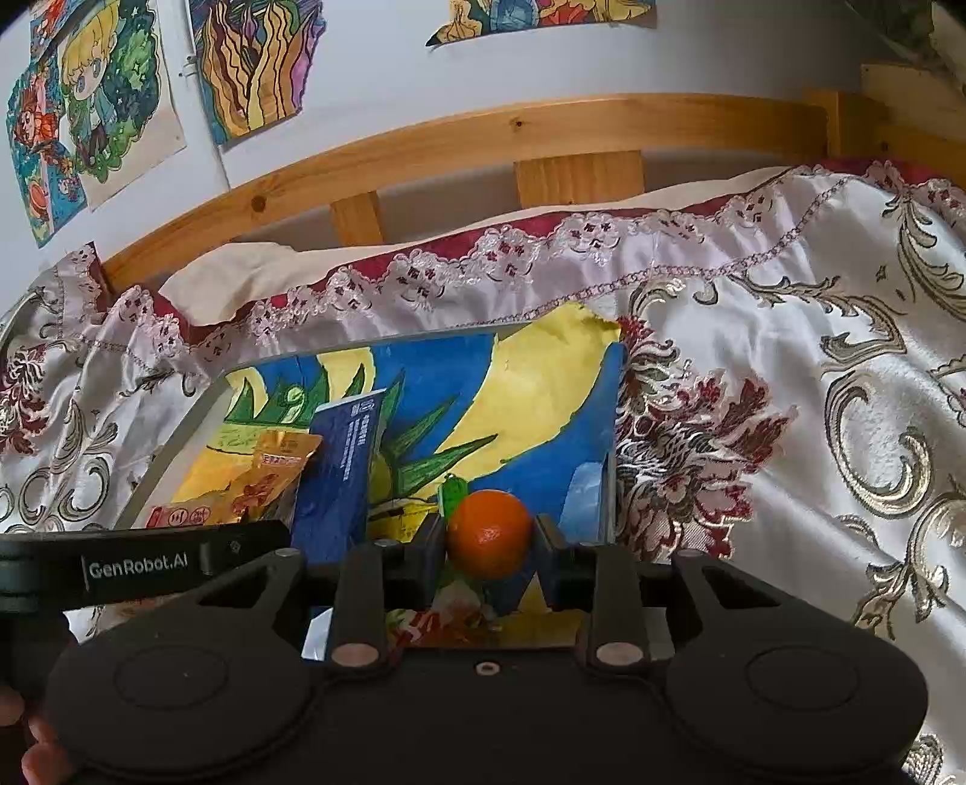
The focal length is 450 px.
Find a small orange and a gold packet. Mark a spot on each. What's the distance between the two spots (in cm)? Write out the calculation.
Small orange: pixel (489, 532), depth ≈ 13.4 cm
Gold packet: pixel (272, 477), depth ≈ 20.4 cm
Offset in the image plane ≈ 10.7 cm
Depth offset = 20.4 − 13.4 = 7.0 cm
Straight-line distance = √(offset in the image plane² + depth offset²) = √(10.7² + 7.0²) = 12.8 cm
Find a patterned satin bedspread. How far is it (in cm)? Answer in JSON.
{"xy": [785, 393], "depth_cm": 19.7}
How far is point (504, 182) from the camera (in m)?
0.385
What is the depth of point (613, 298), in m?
0.296
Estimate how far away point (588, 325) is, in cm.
26.6
